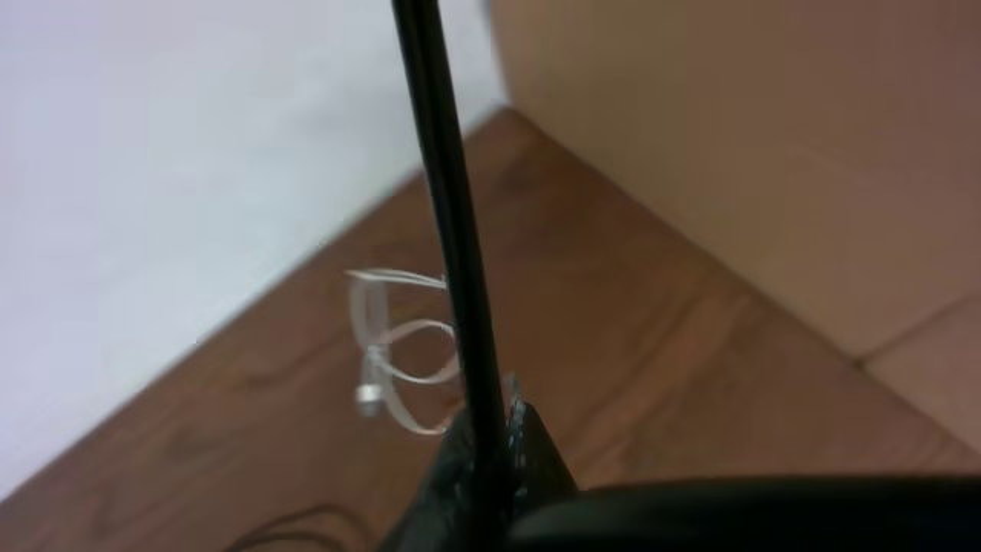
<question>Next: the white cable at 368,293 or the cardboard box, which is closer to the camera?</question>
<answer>cardboard box</answer>
